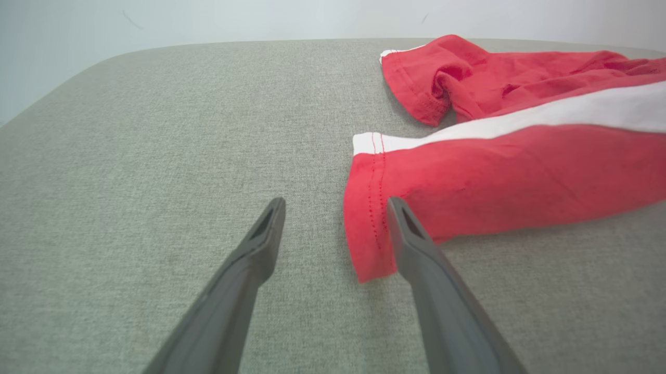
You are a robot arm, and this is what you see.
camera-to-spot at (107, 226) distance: 15.1 cm.
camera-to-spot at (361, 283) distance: 12.7 cm.
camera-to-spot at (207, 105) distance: 22.5 cm.
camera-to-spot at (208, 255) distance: 14.1 cm.
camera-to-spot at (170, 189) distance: 16.6 cm.
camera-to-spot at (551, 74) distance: 22.3 cm.
